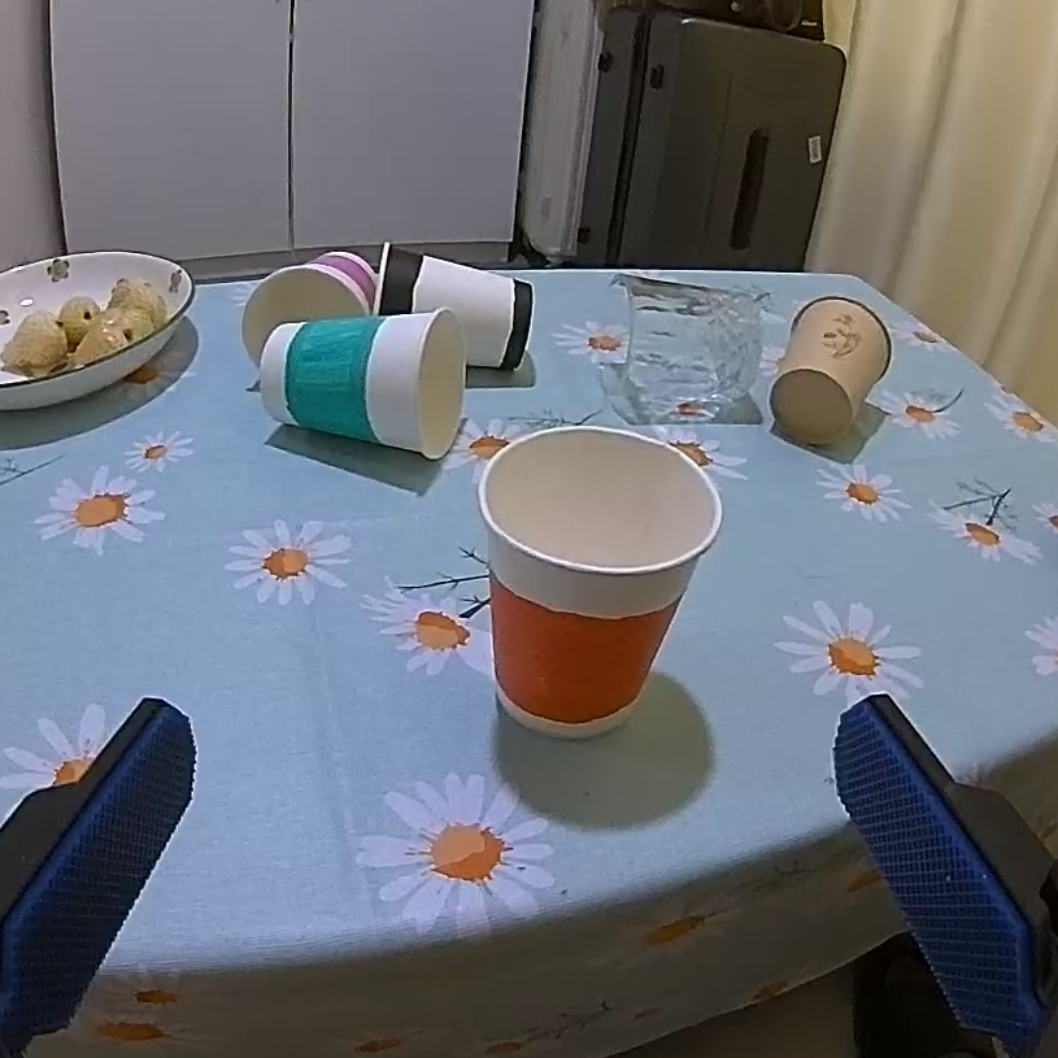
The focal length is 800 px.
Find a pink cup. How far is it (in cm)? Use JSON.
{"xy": [309, 292], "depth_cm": 42.0}
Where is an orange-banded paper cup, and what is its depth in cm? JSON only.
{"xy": [595, 578], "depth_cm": 21.8}
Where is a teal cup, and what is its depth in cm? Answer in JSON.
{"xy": [361, 390], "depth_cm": 37.3}
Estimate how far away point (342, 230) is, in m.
1.647
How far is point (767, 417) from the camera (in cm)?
47.8
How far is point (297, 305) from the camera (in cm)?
42.3
